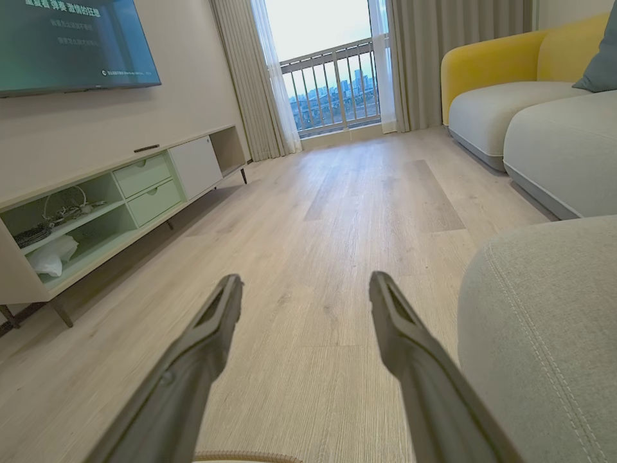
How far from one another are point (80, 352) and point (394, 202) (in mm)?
1433

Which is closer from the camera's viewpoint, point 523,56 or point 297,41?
point 523,56

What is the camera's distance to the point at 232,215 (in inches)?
80.33

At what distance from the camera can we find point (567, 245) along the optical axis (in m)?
0.38

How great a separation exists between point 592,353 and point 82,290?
178.8 centimetres

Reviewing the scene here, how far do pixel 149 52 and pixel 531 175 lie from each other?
7.549 ft

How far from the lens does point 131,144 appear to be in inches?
77.81

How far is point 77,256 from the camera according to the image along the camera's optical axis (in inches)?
53.10

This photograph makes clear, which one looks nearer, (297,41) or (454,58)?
(454,58)

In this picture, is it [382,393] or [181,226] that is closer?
[382,393]

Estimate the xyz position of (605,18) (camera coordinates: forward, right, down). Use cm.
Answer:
(151.5, 146.1, -105.0)

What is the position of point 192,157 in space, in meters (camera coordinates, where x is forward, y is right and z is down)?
(1.980, -0.725, -0.459)

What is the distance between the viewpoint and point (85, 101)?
66.51 inches

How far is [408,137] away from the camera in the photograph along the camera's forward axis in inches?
121.55

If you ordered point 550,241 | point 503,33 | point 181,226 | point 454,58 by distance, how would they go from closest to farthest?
1. point 550,241
2. point 181,226
3. point 454,58
4. point 503,33

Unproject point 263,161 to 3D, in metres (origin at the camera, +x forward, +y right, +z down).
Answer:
(3.658, -0.521, -0.798)

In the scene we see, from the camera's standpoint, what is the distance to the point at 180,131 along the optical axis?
8.163 ft

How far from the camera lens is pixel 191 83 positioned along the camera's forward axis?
272.4 centimetres

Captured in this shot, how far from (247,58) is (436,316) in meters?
3.44

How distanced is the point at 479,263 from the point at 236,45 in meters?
3.67

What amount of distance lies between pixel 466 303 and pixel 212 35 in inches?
143.02

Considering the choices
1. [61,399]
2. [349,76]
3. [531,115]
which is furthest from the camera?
[349,76]

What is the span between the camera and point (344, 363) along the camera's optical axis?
0.75 m
